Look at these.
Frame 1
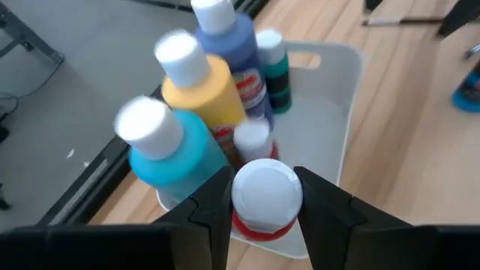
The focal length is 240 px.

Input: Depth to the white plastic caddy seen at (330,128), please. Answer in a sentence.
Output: From the lens, the white plastic caddy seen at (330,128) is about 27.5 cm away.
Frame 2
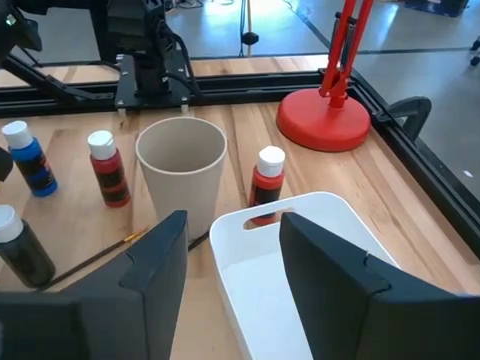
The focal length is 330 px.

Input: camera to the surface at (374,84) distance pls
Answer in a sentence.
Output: In camera coordinates, the surface at (374,84) has a depth of 247.7 cm.
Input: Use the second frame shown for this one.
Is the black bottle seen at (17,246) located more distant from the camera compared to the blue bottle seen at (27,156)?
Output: No.
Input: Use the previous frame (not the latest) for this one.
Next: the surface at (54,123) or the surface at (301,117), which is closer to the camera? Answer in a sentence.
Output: Between the surface at (54,123) and the surface at (301,117), the one more in the foreground is the surface at (301,117).
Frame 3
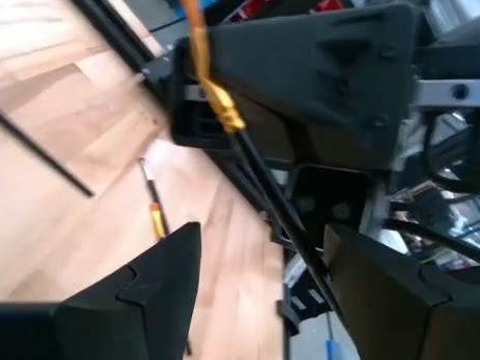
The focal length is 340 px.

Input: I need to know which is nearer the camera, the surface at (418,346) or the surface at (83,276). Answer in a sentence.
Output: Comparing the surface at (418,346) and the surface at (83,276), the smaller distance from the camera belongs to the surface at (418,346).
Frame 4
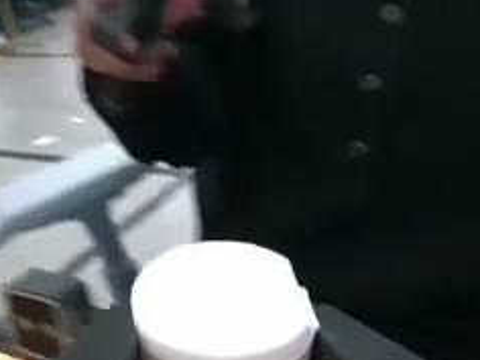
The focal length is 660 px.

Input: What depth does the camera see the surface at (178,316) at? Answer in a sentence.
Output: The range from the camera to the surface at (178,316) is 9.1 cm.
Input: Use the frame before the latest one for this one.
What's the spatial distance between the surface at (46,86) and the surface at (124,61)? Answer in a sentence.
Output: A straight line from the surface at (46,86) to the surface at (124,61) would be 19.9 cm long.
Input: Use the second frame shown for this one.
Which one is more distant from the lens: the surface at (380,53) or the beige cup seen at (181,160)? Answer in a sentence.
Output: Depth comparison of the surface at (380,53) and the beige cup seen at (181,160): the farther is the surface at (380,53).
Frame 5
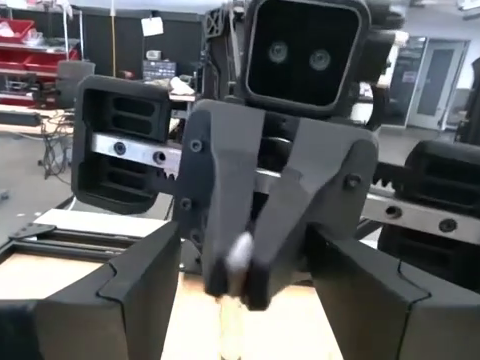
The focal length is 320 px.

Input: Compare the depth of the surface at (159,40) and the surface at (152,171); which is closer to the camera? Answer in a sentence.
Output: Looking at the surface at (159,40) and the surface at (152,171), what sits nearer the lens is the surface at (152,171).
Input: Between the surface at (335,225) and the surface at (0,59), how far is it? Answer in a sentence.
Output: In the real scene, the surface at (0,59) and the surface at (335,225) are separated by 521.5 cm, point to point.
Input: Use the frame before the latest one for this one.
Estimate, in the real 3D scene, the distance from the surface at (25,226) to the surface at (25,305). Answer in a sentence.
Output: distance from the surface at (25,226) to the surface at (25,305) is roughly 35.9 cm
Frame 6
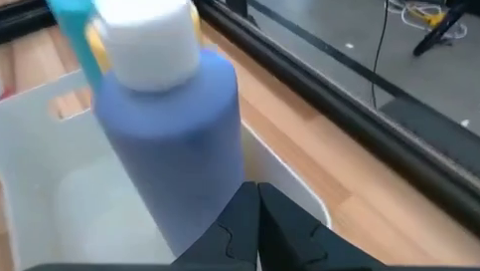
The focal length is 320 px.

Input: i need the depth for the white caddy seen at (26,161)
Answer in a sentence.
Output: The depth of the white caddy seen at (26,161) is 21.8 cm.
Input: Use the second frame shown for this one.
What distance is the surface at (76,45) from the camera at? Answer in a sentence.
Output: The surface at (76,45) is at a depth of 261.0 cm.
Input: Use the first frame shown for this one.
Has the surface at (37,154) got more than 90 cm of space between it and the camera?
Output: Yes.
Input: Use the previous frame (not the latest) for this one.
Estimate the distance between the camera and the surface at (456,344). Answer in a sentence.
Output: The distance between the lens and the surface at (456,344) is 5.1 cm.
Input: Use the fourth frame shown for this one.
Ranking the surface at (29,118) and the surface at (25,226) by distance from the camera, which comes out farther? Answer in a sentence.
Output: Of the surface at (29,118) and the surface at (25,226), the one with the larger depth is the surface at (29,118).
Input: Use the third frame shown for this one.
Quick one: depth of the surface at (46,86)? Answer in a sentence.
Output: The photo places the surface at (46,86) at a depth of 37.2 cm.
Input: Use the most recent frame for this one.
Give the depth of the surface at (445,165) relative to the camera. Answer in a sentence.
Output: The scene depth at the surface at (445,165) is 22.7 cm.
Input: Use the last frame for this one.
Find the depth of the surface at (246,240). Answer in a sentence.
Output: The z-distance from the camera to the surface at (246,240) is 6.6 cm.
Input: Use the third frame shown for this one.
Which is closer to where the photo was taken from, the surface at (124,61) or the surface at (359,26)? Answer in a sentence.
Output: Measured from the camera, the closer of the surface at (124,61) and the surface at (359,26) is the surface at (359,26).
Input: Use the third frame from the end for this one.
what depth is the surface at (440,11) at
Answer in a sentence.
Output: The surface at (440,11) sits 51.1 cm from the camera.
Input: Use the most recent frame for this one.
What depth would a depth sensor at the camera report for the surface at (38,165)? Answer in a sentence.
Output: Measured from the camera, the surface at (38,165) is 22.6 cm away.
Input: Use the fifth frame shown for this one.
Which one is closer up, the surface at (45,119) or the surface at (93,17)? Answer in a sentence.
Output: The nearer to the camera, of the surface at (45,119) and the surface at (93,17), is the surface at (45,119).
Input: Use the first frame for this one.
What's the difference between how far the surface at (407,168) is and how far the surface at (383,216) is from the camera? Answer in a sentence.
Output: How much farther the surface at (407,168) is than the surface at (383,216) from the camera: 17.6 cm.
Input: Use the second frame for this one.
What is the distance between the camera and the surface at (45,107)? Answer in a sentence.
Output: The camera is separated from the surface at (45,107) by 51.5 cm.
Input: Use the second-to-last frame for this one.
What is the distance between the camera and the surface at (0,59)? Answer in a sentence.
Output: Relative to the camera, the surface at (0,59) sits at a depth of 395.8 cm.
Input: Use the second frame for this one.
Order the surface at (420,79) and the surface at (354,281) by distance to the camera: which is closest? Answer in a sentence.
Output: Depth-wise, of the surface at (420,79) and the surface at (354,281), the nearer is the surface at (354,281).
